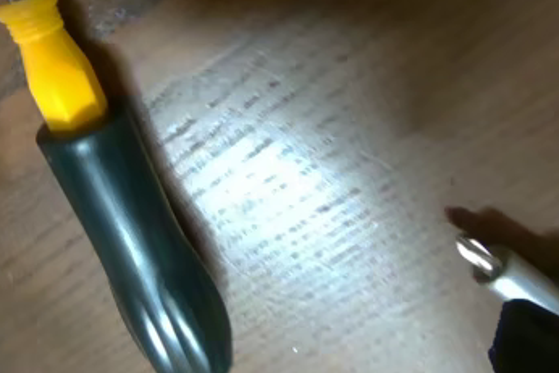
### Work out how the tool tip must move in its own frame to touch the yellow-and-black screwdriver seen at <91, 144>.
Left by 2.6 cm, then up by 3.3 cm, then forward by 1.4 cm.

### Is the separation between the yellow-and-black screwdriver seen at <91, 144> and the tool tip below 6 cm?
Yes.

